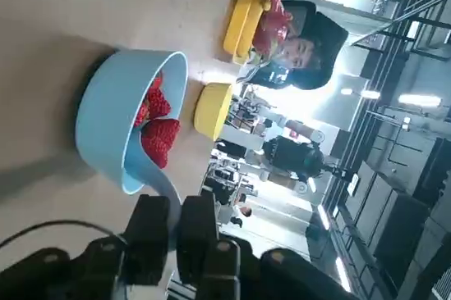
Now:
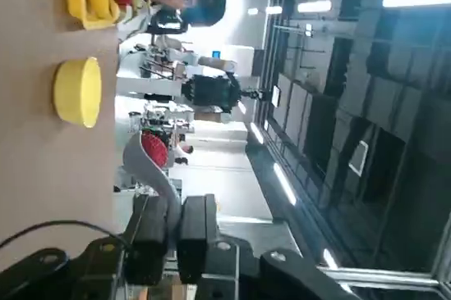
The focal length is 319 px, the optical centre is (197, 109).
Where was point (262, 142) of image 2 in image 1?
[327, 228]
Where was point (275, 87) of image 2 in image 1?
[355, 174]
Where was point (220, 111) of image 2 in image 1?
[296, 178]
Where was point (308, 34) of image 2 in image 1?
[405, 127]
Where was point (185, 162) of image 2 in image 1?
[239, 224]
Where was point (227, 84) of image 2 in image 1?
[310, 153]
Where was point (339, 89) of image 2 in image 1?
[433, 196]
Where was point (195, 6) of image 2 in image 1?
[303, 69]
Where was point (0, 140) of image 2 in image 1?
hidden
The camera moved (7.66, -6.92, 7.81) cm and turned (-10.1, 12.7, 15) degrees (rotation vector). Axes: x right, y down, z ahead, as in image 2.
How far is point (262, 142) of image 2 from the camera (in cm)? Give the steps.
Match in image 1: (327, 228)
Lens distortion: small
Corrected for the turn = (327, 228) rotated by (10.1, -12.7, -15) degrees = (264, 137)
Parallax in y = 137 − 142 = -5 px, too small to triangulate
Estimated depth ≈ 698.7 cm
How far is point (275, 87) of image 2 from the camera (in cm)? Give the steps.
Match in image 1: (355, 174)
Lens distortion: small
Corrected for the turn = (355, 174) rotated by (10.1, -12.7, -15) degrees = (277, 84)
Parallax in y = 84 − 87 = -3 px, too small to triangulate
Estimated depth ≈ 700.3 cm
